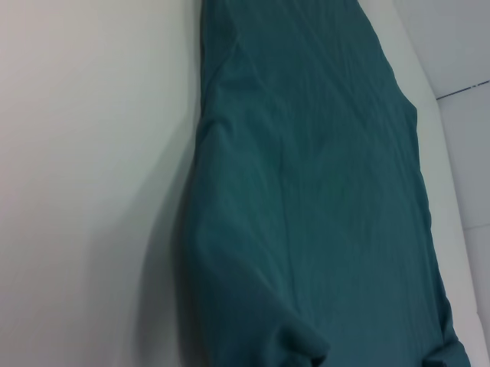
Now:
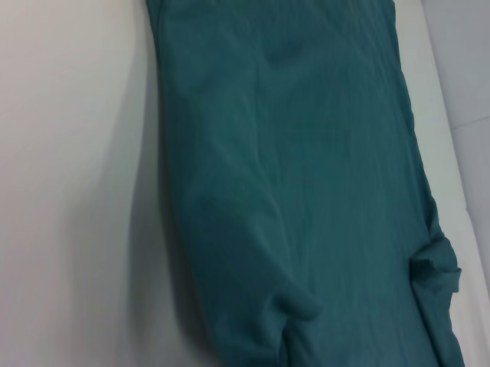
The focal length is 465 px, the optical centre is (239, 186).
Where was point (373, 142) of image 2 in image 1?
[392, 237]
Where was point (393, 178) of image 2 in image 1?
[410, 275]
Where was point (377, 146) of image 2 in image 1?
[396, 241]
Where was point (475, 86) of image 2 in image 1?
[489, 190]
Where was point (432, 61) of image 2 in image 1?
[447, 162]
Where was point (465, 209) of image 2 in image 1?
[476, 312]
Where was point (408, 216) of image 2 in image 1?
[423, 316]
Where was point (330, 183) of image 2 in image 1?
[353, 274]
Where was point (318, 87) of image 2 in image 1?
[345, 180]
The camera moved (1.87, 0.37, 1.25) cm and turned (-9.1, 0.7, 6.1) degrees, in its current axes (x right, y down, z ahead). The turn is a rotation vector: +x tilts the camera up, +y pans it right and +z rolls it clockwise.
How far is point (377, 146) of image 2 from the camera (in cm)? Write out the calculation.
Same point in image 1: (396, 241)
Lens distortion: small
With the camera's turn undone = (396, 241) rotated by (9.1, -0.7, -6.1) degrees = (390, 150)
Parallax in x = 390 - 377 = 13 px
Pixels from centre = 390 - 239 = 151 px
Depth = (focal length * move right - pixels from centre * move ahead) / parallax = (465 * 1.87 - 151 * 1.25) / 13 = (869.55 - 188.75) / 13 = 680.8 / 13 = 52.4 cm
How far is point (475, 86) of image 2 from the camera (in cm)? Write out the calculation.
Same point in image 1: (489, 190)
Lens distortion: small
With the camera's turn undone = (489, 190) rotated by (9.1, -0.7, -6.1) degrees = (481, 89)
Parallax in x = 481 - 475 = 6 px, too small to triangulate
Depth ≈ 102.9 cm
